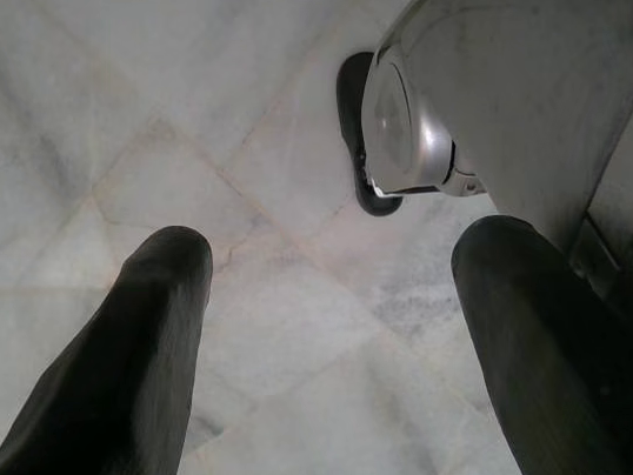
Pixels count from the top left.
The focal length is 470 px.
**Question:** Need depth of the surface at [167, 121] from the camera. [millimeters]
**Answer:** 552mm

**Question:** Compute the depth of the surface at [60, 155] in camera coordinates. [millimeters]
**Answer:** 568mm

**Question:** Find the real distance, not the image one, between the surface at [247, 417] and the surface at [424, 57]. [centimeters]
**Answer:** 61.1cm

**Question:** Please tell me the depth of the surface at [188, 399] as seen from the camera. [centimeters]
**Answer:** 8.9cm

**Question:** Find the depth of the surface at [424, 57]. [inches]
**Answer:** 7.2in

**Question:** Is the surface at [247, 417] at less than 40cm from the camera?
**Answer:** no

